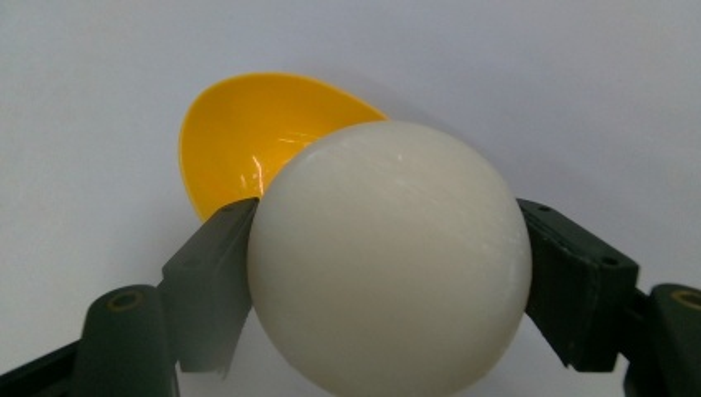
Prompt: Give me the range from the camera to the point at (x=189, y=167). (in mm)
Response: 144 mm.

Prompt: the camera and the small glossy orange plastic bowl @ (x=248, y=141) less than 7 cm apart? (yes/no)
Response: No.

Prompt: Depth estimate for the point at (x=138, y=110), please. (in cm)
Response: 21.5 cm.

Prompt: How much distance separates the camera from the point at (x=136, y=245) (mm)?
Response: 193 mm.

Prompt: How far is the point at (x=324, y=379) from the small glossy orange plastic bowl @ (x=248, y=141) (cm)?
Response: 11.3 cm.

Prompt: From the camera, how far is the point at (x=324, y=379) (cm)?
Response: 7.6 cm.

